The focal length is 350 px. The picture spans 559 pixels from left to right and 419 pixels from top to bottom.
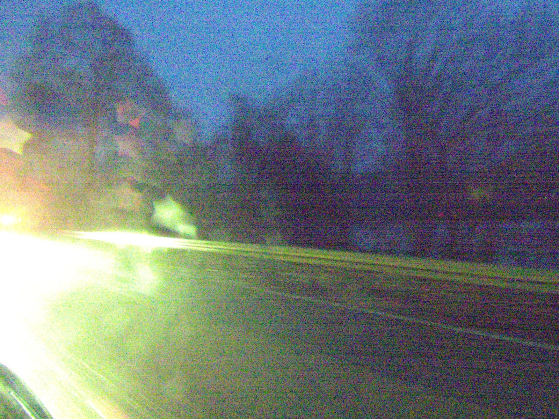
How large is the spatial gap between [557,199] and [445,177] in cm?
758

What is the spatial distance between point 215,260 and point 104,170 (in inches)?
758

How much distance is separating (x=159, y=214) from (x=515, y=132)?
5560 cm

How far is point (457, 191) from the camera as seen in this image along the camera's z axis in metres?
32.7

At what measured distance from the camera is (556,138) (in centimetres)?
1997

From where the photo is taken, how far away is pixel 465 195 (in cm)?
2660

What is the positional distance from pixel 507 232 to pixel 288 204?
2645cm

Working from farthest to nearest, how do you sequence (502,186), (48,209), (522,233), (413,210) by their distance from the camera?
(48,209) → (413,210) → (502,186) → (522,233)

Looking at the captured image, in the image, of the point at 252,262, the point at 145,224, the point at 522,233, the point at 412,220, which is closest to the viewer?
the point at 252,262

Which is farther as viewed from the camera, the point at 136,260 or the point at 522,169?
the point at 522,169

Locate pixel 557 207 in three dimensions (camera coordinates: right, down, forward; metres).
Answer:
(19.81, -0.11, 24.31)

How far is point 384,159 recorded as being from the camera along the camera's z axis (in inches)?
1152

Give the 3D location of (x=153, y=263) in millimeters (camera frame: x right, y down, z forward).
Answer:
(-3887, 1628, 10907)

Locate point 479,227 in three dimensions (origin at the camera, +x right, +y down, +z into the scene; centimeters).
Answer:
(1406, 124, 2416)

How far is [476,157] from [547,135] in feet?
15.2

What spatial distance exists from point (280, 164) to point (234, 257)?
1483 inches

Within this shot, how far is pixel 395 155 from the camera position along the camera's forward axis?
2897 centimetres

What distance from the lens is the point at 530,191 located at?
23.2m

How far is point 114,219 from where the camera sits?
72.6 meters

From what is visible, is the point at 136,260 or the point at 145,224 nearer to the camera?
the point at 136,260

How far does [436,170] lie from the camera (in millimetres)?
30718

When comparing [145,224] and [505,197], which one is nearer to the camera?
[505,197]

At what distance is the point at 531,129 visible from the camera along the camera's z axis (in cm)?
2367
